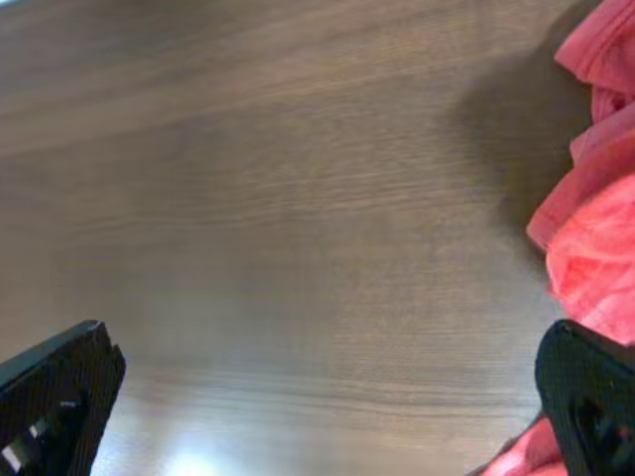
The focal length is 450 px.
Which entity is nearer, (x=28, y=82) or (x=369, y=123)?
(x=369, y=123)

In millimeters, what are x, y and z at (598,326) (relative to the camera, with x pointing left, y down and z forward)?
(-175, 55, 273)

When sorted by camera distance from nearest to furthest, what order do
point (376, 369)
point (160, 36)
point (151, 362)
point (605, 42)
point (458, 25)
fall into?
point (605, 42) < point (458, 25) < point (376, 369) < point (160, 36) < point (151, 362)

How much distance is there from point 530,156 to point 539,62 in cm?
6.6

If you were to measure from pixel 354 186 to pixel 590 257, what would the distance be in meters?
0.18

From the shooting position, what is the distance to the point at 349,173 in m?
0.36

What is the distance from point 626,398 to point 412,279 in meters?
0.29

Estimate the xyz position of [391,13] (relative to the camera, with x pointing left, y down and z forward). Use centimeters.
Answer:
(-5.7, -17.3, 34.1)

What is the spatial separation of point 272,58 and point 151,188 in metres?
0.17

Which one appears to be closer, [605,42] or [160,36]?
[605,42]

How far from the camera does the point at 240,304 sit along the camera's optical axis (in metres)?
0.41

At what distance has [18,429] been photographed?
2.82 inches

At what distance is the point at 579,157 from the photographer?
0.919 feet

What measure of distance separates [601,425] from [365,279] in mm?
286

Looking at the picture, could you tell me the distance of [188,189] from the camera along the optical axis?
41.4cm

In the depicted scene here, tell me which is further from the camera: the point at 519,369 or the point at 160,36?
the point at 160,36

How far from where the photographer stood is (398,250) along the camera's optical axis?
1.172 feet

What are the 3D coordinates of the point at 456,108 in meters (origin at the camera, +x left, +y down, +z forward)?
(-0.104, -0.097, 0.333)

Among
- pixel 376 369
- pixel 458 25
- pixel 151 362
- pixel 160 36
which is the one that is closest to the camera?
pixel 458 25

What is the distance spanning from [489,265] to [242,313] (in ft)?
0.71

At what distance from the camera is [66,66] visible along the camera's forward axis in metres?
0.45

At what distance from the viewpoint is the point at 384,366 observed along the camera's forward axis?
0.37 meters

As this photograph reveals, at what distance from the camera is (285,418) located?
405mm
